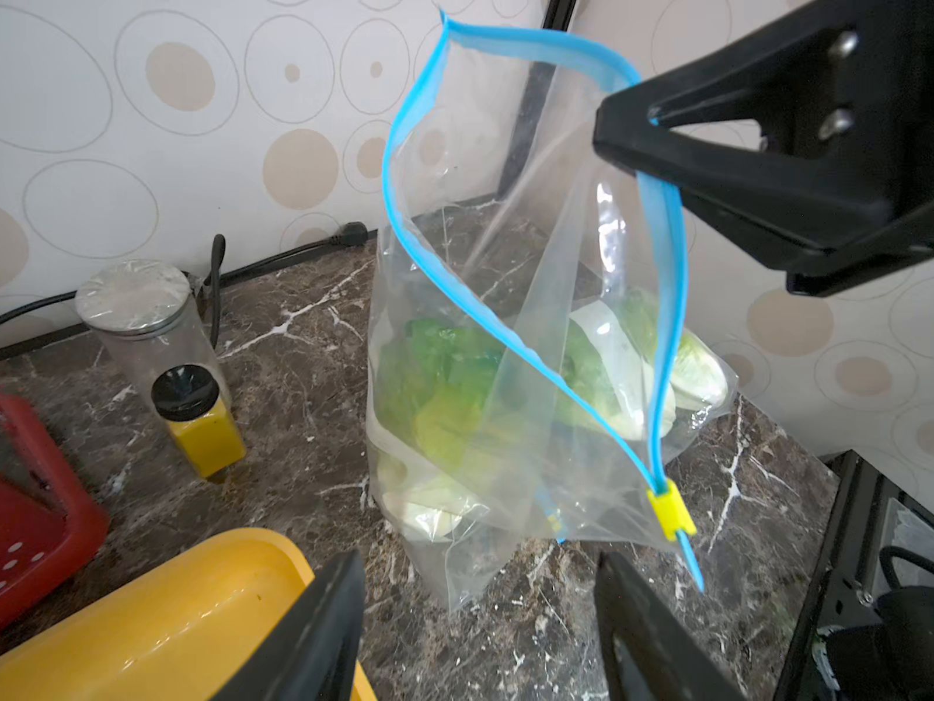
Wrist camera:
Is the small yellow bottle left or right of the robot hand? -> Left
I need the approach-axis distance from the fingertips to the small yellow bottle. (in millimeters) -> 191 mm
